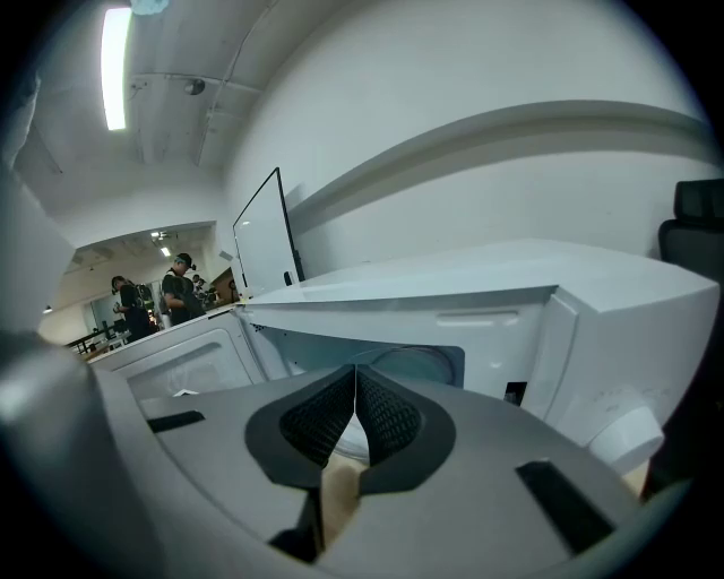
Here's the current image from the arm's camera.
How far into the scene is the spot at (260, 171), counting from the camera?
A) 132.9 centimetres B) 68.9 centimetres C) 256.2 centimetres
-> A
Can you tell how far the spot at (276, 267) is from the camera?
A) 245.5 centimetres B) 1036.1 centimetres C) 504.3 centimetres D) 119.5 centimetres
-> D
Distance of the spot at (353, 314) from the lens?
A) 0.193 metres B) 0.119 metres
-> B
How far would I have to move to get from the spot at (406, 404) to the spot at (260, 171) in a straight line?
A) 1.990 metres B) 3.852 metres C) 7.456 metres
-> A
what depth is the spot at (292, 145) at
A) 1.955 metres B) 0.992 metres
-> B
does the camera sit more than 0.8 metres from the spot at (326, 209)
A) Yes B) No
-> A
